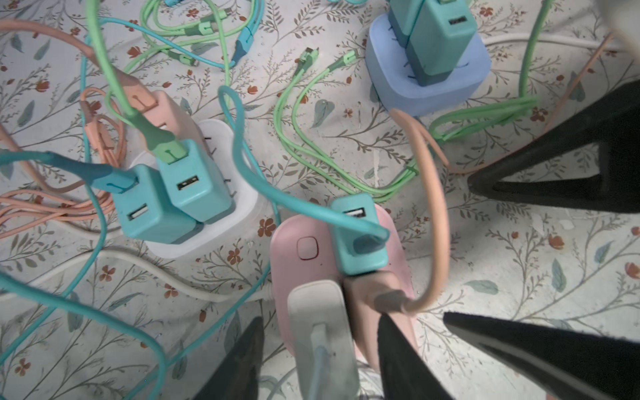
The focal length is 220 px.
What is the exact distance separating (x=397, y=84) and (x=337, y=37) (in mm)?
104

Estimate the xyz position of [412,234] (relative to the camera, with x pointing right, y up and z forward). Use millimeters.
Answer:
(80, -28, 196)

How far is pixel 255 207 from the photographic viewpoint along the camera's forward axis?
0.598 feet

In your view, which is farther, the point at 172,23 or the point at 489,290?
the point at 172,23

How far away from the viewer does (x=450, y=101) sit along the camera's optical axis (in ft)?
0.703

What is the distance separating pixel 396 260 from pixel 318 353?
83 mm

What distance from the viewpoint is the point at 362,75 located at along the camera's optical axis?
0.240 metres

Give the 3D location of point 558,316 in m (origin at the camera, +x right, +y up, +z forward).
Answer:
(0.186, -0.085, 0.175)

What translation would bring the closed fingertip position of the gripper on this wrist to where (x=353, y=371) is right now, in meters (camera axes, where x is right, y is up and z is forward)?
(0.015, -0.019, 0.004)

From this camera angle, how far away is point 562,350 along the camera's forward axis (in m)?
0.072

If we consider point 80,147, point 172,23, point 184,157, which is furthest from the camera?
point 172,23

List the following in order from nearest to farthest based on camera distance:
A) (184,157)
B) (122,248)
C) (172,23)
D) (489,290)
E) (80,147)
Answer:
(184,157) → (489,290) → (122,248) → (80,147) → (172,23)

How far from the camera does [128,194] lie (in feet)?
0.441

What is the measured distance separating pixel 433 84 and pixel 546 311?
0.195 m

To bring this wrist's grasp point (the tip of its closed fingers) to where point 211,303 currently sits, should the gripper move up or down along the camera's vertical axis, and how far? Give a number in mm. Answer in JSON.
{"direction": "down", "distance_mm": 31}

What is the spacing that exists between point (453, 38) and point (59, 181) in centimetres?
37.1

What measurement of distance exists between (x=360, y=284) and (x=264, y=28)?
0.284 meters

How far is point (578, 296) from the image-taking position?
0.583 ft

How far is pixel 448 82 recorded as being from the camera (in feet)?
0.656

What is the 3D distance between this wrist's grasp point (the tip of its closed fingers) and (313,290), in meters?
0.015

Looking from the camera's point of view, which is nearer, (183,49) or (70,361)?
(70,361)

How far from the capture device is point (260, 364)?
8.4 cm

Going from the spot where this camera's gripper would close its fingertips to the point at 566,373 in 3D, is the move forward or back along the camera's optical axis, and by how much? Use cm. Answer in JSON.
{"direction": "back", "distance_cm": 2.6}

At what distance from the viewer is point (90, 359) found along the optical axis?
0.182 m

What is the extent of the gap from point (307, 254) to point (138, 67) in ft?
0.951

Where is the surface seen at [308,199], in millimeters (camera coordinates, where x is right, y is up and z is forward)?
(-11, 0, 208)

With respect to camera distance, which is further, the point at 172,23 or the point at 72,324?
the point at 172,23
